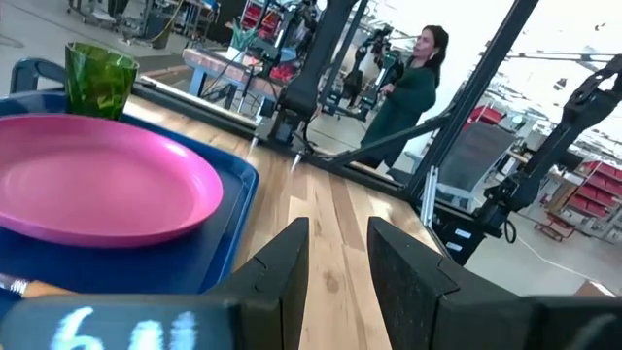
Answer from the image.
<question>Could you figure out which of the green cup at pixel (100,79) and point (579,58) is farther away?</question>
<answer>That's point (579,58).</answer>
<question>At what distance from the camera does point (396,301) appear (metres)?</question>
<answer>Roughly 0.08 m from the viewpoint.</answer>
<question>the depth at point (237,52) (metres)?</question>
<answer>It's roughly 2.05 m from the lens.</answer>
